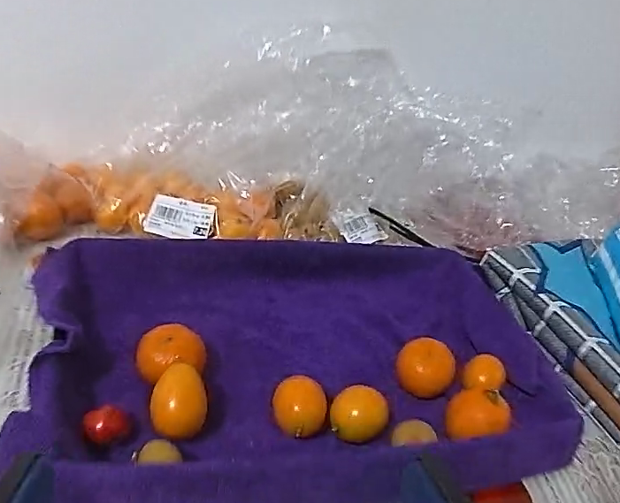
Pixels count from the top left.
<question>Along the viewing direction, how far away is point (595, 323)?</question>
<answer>The distance between the camera and point (595, 323) comes out to 0.432 meters.</answer>
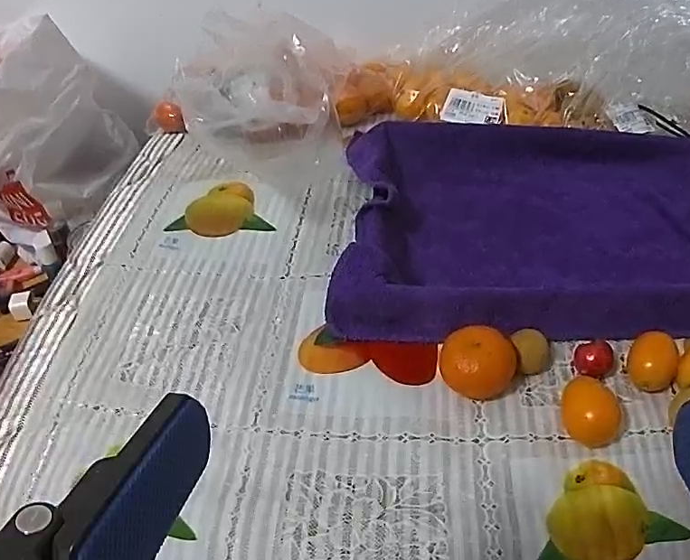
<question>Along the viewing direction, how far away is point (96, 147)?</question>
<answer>The distance between the camera and point (96, 147) comes out to 0.578 meters.</answer>
